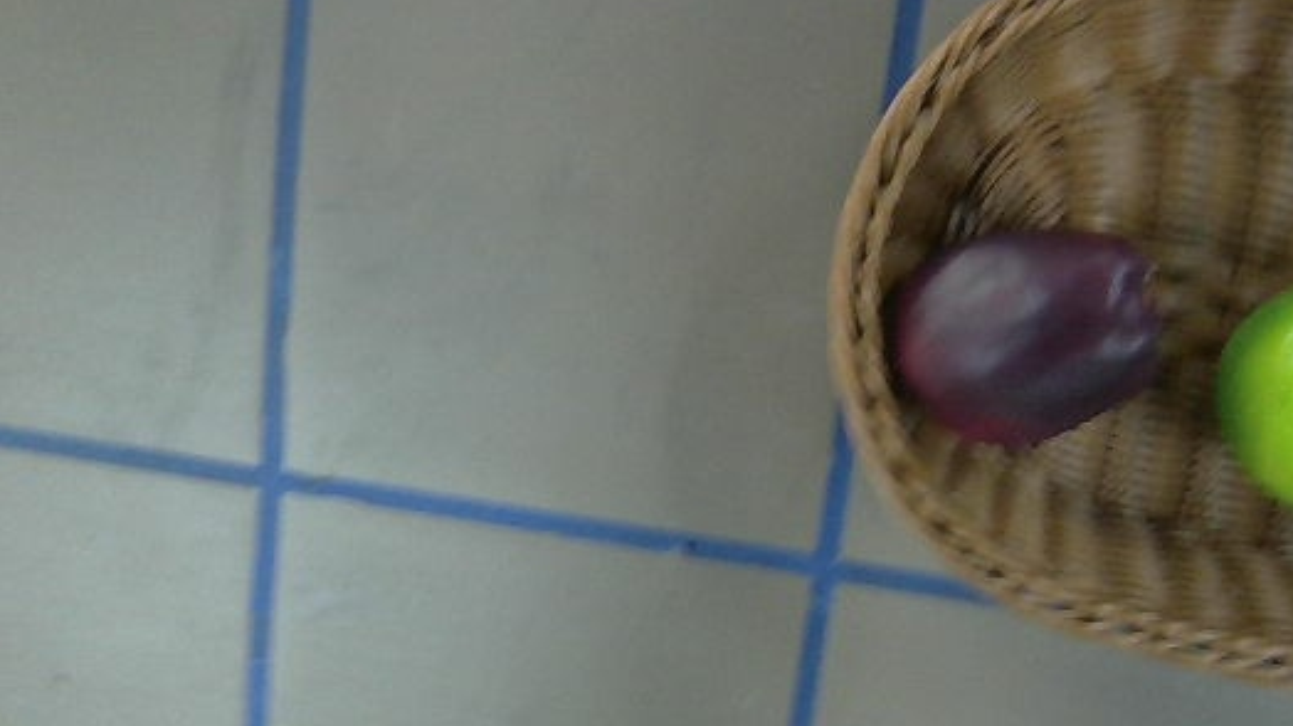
Does the dark maroon apple have a width smaller than 6 inches?
1) No
2) Yes
=> 2) Yes
Tell me: right or left, which way does the dark maroon apple have to move to be centred across the width of the photo?
1) left
2) right
=> 1) left
